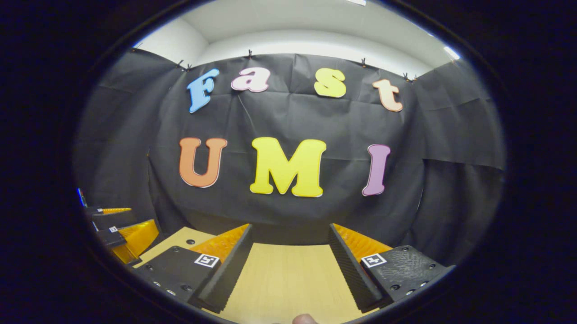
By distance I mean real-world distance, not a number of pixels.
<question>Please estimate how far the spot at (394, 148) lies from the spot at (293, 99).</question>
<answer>614 mm</answer>
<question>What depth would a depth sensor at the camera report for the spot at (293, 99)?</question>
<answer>633 mm</answer>
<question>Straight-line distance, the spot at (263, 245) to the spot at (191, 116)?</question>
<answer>932 mm</answer>
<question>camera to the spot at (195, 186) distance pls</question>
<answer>716 mm</answer>
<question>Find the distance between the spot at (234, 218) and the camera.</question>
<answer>725 mm</answer>
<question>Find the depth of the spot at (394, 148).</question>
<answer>644 mm</answer>
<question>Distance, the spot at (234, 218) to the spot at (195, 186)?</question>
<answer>293 mm</answer>
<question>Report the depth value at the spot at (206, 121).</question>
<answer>669 mm</answer>
